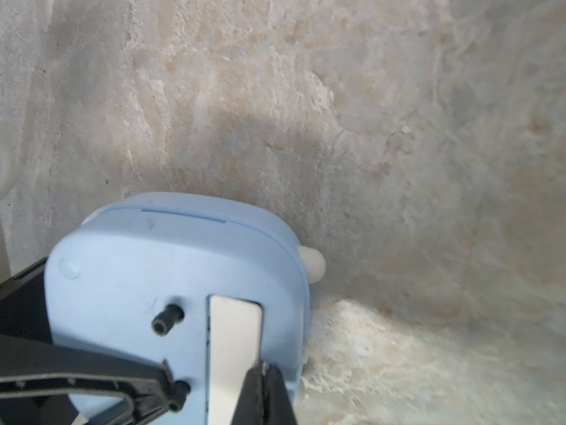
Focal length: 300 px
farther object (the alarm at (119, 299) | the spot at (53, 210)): the spot at (53, 210)
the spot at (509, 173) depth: 9.0 cm
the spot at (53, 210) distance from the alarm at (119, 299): 15.4 cm
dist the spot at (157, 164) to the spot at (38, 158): 11.2 cm
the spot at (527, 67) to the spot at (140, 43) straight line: 14.8 cm
